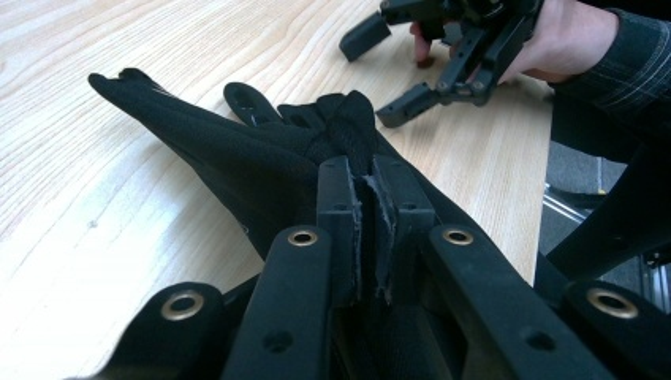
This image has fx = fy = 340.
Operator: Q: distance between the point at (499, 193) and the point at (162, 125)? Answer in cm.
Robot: approx. 22.3 cm
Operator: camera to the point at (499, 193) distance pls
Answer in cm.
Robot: approx. 24.9 cm
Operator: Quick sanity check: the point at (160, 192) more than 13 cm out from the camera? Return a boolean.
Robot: true
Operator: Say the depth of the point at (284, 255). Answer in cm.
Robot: approx. 7.0 cm
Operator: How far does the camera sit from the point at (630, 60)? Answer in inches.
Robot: approx. 10.0 in
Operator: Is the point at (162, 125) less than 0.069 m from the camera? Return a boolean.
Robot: false
